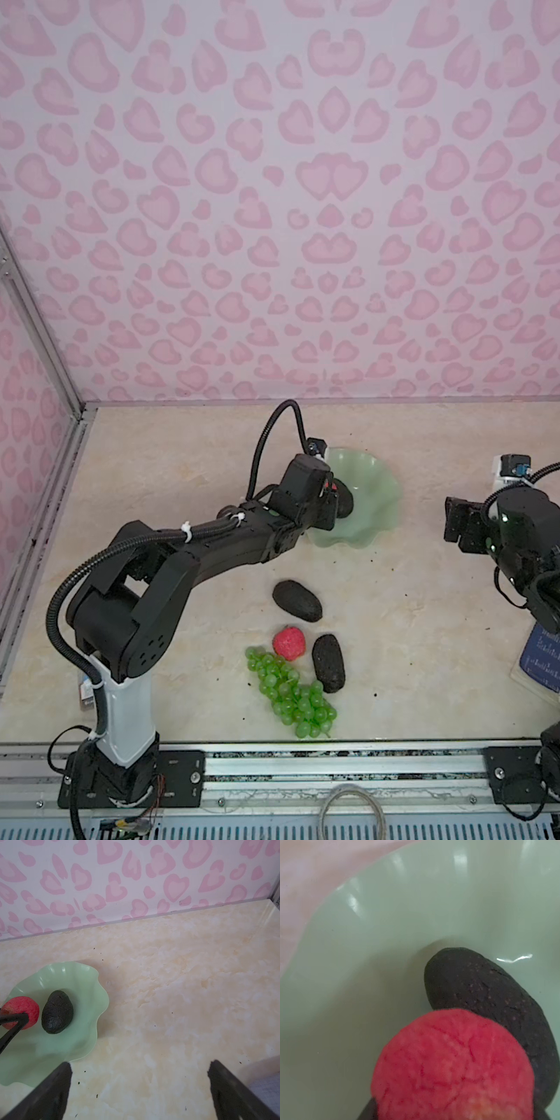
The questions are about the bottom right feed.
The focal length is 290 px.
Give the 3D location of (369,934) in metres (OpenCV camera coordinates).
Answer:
(-0.026, -0.023, 0.156)

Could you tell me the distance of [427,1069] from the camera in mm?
84

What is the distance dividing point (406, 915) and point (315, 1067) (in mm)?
83

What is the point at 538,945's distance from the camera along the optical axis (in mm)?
183

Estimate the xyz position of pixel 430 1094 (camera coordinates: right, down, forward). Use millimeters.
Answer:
(3, 28, 81)

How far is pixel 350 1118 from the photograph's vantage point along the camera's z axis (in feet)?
0.47

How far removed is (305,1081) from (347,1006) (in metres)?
0.04

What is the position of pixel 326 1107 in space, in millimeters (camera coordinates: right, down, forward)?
(-39, 51, 137)

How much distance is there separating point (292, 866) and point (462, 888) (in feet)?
0.45

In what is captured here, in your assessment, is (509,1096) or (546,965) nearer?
(509,1096)

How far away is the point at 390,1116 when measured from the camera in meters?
0.08

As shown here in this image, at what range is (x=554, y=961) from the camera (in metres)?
0.18

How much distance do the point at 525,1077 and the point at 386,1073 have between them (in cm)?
4.1

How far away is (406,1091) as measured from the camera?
83mm

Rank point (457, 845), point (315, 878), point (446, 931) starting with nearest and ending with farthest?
point (457, 845) < point (446, 931) < point (315, 878)

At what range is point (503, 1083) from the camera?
0.08 metres

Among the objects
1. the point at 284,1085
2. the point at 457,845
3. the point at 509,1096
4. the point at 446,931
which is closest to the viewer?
the point at 509,1096

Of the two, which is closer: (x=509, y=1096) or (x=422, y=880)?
(x=509, y=1096)

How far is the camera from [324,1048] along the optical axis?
0.472 feet

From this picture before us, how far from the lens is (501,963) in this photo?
7.49 inches

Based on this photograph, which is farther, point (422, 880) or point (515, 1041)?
point (422, 880)

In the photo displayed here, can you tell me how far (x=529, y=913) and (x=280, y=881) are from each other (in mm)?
180
